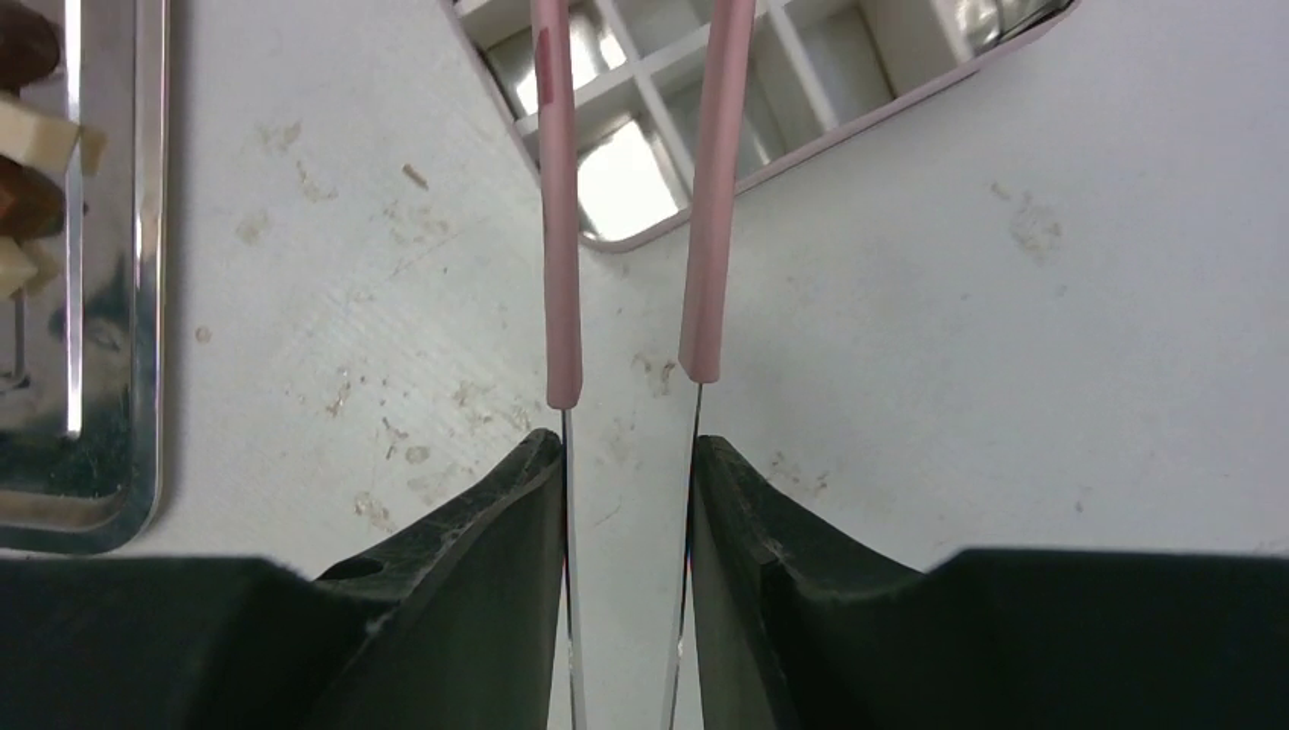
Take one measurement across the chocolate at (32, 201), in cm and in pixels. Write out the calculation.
Real span: about 2.8 cm
Endpoints: (32, 169), (32, 238)
Apparent span = 238 - 169 = 69 px
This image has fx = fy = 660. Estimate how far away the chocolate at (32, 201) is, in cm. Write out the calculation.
Distance = focal length * real span / apparent span = 660 * 2.8 / 69 = 26.8 cm
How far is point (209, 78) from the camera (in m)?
0.255
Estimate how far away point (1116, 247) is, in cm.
26.2
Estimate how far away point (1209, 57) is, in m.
0.252
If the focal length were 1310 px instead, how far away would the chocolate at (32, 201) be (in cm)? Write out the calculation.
Distance = focal length * real span / apparent span = 1310 * 2.8 / 69 = 53.2 cm
